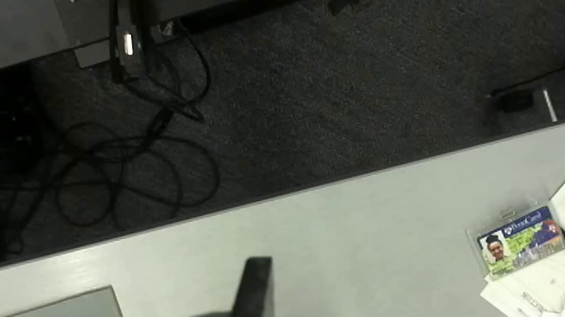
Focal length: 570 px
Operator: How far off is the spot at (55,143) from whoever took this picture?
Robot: Its depth is about 127.6 centimeters.
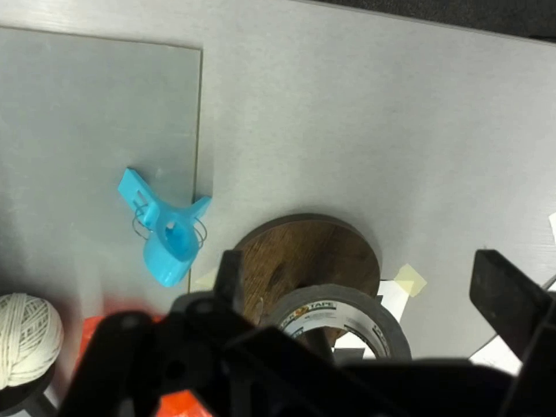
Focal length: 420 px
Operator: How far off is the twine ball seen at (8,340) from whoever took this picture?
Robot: Its depth is about 34.1 centimeters.
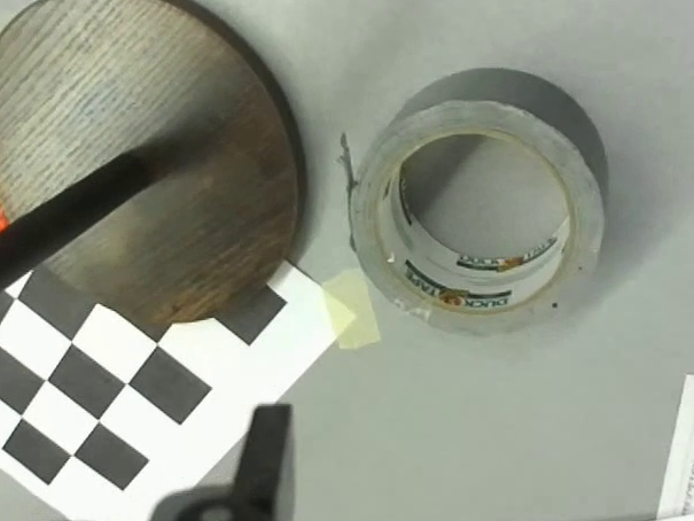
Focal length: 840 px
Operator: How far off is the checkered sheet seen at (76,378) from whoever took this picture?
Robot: Its depth is about 51.0 centimeters.
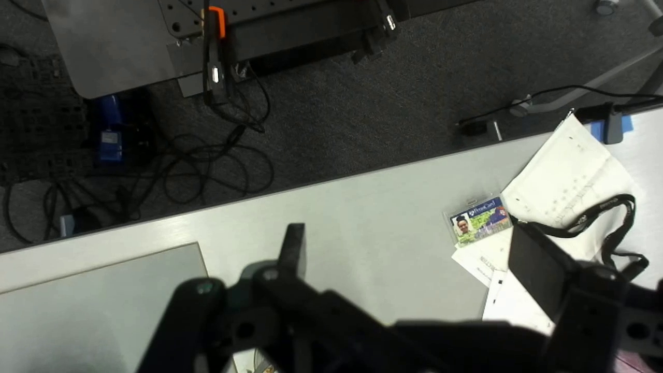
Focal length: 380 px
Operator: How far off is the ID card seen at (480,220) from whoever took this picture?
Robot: Its depth is about 60.6 centimeters.
